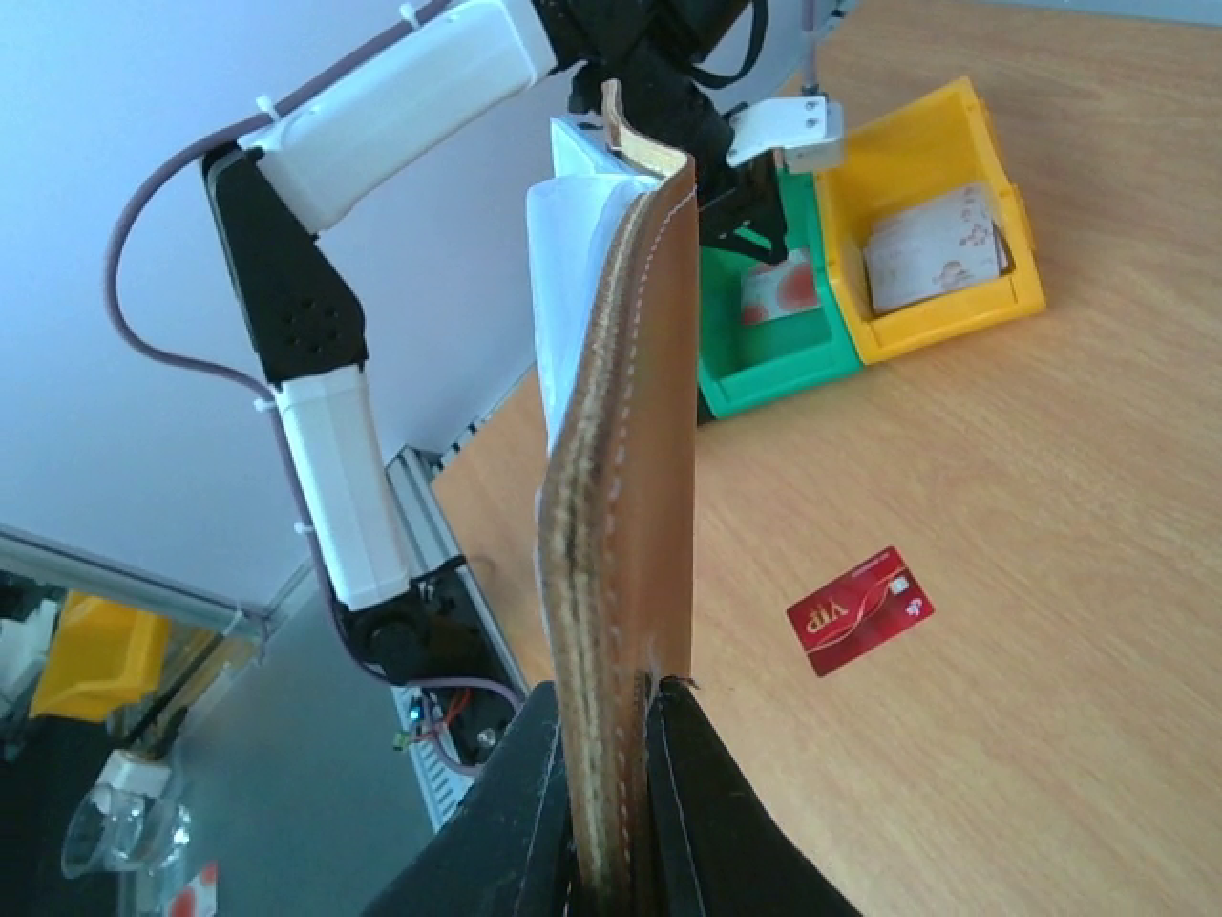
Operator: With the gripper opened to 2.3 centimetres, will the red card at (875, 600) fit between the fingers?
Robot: No
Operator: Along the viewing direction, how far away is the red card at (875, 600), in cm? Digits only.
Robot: 48.5
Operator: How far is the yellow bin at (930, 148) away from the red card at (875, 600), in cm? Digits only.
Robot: 34.1
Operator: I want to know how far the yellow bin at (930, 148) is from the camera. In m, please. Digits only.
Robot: 0.561
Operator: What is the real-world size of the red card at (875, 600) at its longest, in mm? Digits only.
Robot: 84
